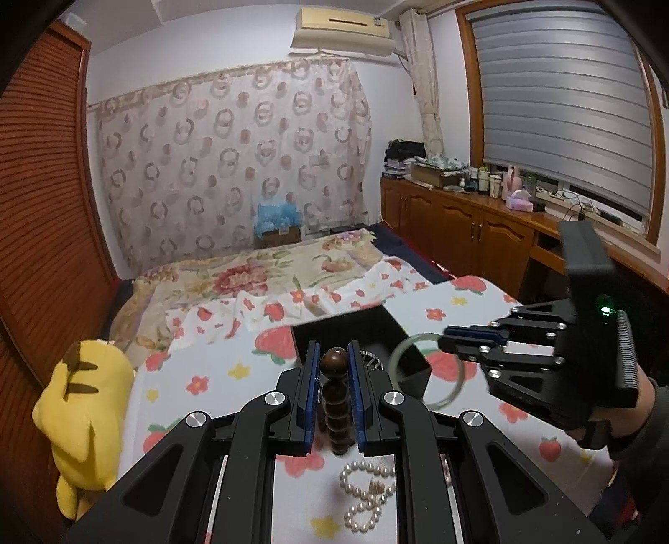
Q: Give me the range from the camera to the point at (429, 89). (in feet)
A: 5.2
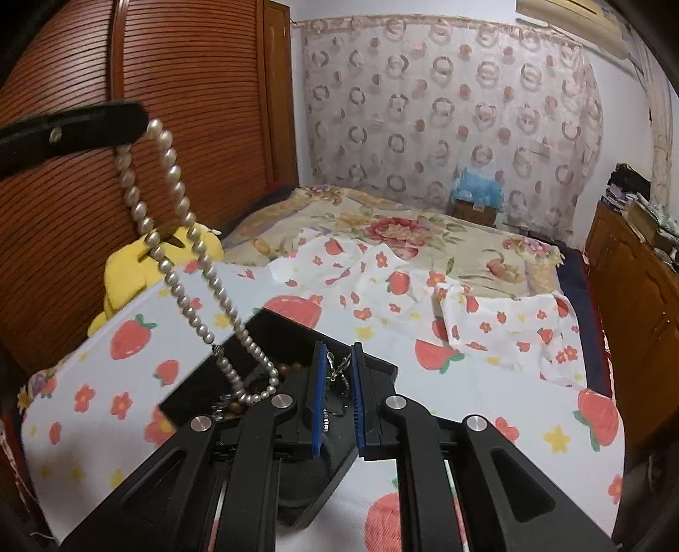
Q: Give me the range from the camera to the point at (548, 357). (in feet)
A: 1.5
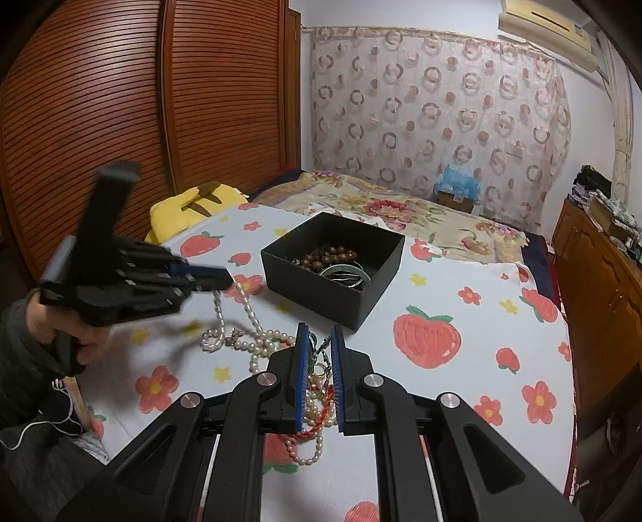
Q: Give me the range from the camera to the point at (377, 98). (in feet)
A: 5.5
